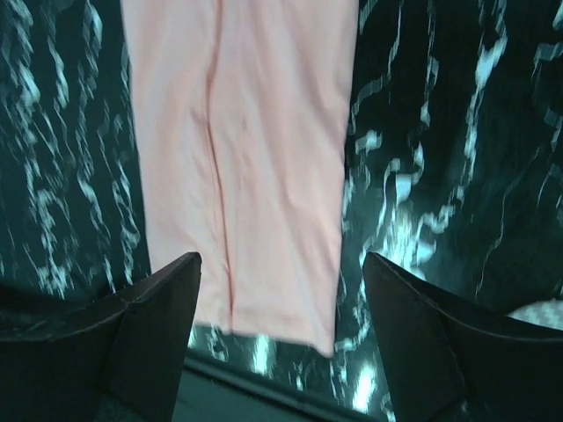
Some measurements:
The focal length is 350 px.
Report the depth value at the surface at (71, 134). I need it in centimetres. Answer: 40.5 cm
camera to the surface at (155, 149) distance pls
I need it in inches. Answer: 14.2 in
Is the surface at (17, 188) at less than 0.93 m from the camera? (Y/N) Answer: Y
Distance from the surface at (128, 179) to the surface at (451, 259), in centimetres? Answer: 34.9 cm
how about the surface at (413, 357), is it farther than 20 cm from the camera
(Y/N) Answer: N
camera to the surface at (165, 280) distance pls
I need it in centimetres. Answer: 10.7 cm
